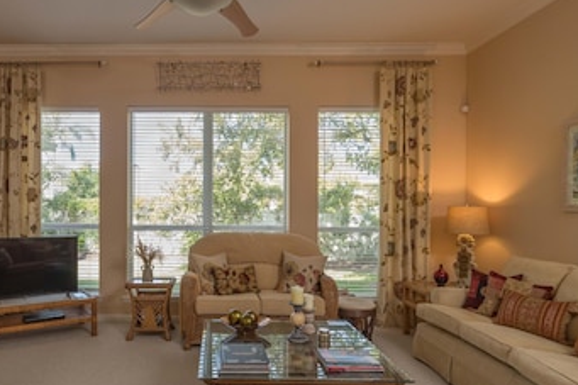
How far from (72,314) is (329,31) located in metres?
4.07

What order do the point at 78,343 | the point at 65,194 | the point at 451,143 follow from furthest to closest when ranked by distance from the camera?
1. the point at 451,143
2. the point at 65,194
3. the point at 78,343

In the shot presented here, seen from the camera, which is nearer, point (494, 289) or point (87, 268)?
point (494, 289)

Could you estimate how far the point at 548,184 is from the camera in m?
4.07

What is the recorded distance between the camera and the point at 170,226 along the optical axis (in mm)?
4555

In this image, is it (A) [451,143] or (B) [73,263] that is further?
(A) [451,143]

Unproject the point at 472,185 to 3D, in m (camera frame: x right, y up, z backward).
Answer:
(1.93, 0.07, -5.05)

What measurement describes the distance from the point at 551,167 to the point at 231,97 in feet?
10.1

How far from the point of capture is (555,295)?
11.0 ft

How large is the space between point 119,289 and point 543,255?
4.18 meters

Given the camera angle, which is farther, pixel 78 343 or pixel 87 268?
pixel 87 268

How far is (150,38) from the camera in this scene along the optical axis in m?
4.19

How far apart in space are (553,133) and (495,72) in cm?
101

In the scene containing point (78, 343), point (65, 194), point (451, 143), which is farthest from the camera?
point (451, 143)

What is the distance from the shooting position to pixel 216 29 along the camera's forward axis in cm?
409

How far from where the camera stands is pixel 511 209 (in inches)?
177

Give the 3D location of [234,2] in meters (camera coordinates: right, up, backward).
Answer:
(-0.40, 1.28, -2.73)

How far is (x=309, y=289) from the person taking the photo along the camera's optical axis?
3.98 m

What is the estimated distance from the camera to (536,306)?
10.5 ft

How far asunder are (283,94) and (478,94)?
2.09 m

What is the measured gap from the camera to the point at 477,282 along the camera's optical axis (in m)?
3.80

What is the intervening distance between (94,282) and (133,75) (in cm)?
246

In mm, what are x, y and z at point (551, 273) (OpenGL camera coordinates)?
(1886, -619, -3510)
